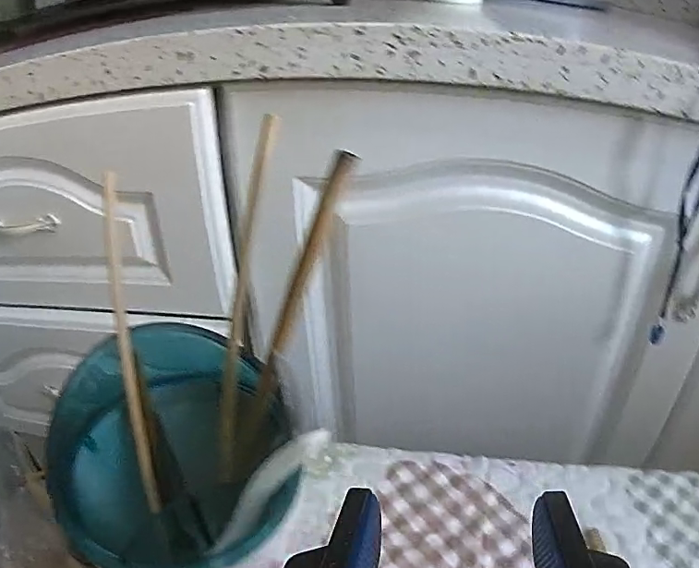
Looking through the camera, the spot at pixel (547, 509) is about 10.1cm away.
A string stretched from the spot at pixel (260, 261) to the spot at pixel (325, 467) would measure 21.4cm.
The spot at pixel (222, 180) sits 47.7cm from the camera.
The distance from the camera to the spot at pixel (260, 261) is 51.6cm.
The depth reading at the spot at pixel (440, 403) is 57.3cm.
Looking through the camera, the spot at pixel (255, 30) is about 37.8cm away.
